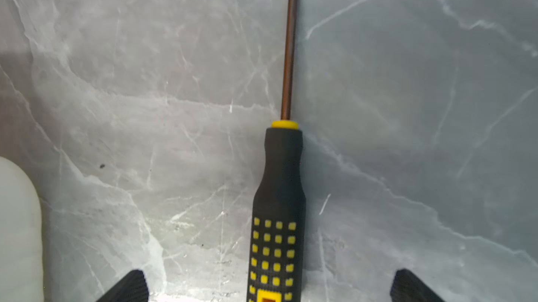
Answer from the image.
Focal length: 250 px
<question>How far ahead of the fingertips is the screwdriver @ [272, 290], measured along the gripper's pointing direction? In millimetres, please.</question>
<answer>9</answer>
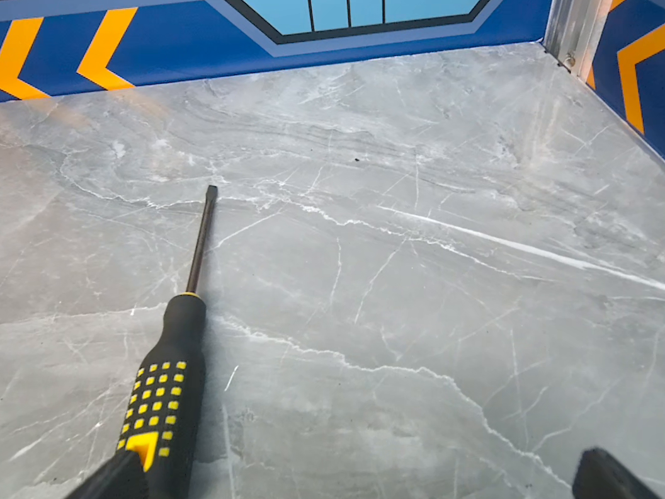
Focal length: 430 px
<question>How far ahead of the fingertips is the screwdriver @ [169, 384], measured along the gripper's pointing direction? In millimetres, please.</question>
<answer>65</answer>
